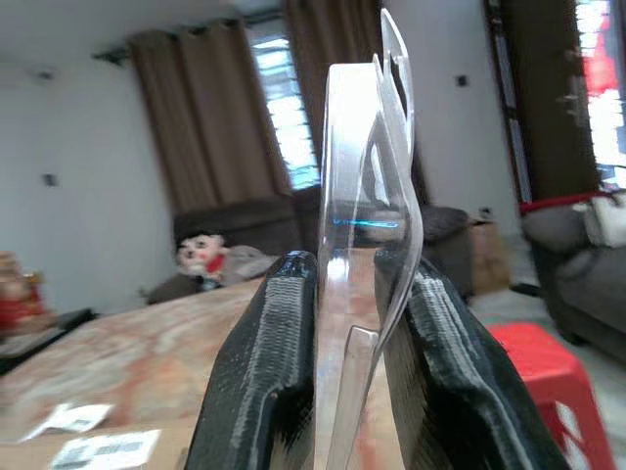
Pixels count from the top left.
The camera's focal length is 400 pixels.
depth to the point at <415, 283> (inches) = 3.0
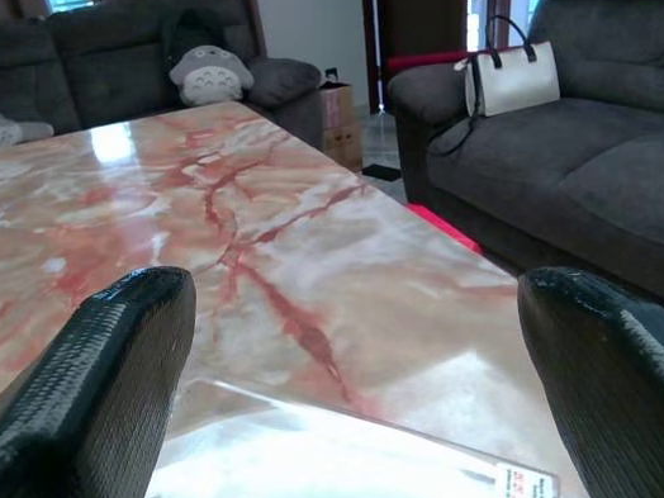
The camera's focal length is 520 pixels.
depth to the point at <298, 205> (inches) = 18.2
